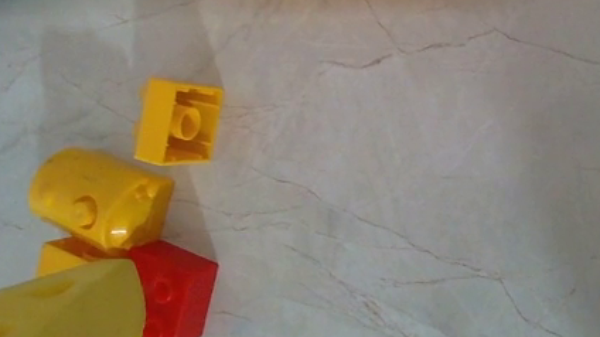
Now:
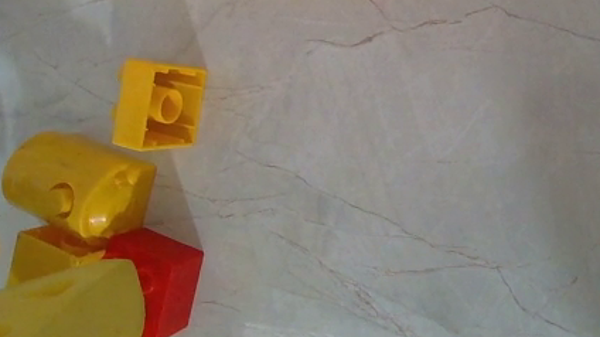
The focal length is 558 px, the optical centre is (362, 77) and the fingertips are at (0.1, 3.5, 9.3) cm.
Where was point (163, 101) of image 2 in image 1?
[183, 119]
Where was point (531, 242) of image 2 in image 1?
[531, 254]
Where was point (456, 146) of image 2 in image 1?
[460, 162]
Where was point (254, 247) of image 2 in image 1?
[266, 259]
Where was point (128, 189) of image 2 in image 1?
[147, 202]
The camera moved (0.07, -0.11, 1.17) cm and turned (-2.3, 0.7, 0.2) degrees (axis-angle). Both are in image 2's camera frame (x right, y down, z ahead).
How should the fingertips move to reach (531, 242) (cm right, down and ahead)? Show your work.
In image 1: (531, 254)
Lens distortion: small
Corrected for the turn = (531, 254) rotated by (2.3, -0.7, -0.2) degrees = (522, 228)
Disparity in y = 228 − 242 = -14 px
Pixels from centre = 228 − 77 = 151 px
Depth = (focal length × move down − pixels from centre × move ahead) / disparity = (558 × (-0.11) − 151 × 1.17) / (-14) = (-61.38 − 176.67) / (-14) = -238.05 / (-14) = 17.0 cm
Right of the camera = (x − centre x) × depth / focal length = (531 − 362) × 17.0 / 558 = 5.1 cm
Down from the camera = (y − centre y) × depth / focal length = (242 − 77) × 17.0 / 558 = 5.0 cm
From the fingertips = (right, down, depth) − fingertips = (5.1, 5.0, 17.0) − (0.1, 3.5, 9.3) = (5.0, 1.5, 7.7) cm
Between the fingers? no
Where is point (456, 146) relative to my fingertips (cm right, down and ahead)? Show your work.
In image 1: (460, 162)
Lens distortion: small
Corrected for the turn = (460, 162) rotated by (2.3, -0.7, -0.2) degrees = (453, 139)
Disparity in y = 139 − 146 = -7 px, too small to triangulate
Depth ≈ 18.8 cm
Right of the camera = (x − centre x) × depth / focal length = (456 − 362) × 18.8 / 558 = 3.2 cm
Down from the camera = (y − centre y) × depth / focal length = (146 − 77) × 18.8 / 558 = 2.3 cm
From the fingertips = (right, down, depth) − fingertips = (3.2, 2.3, 18.8) − (0.1, 3.5, 9.3) = (3.1, -1.2, 9.5) cm
Between the fingers? no
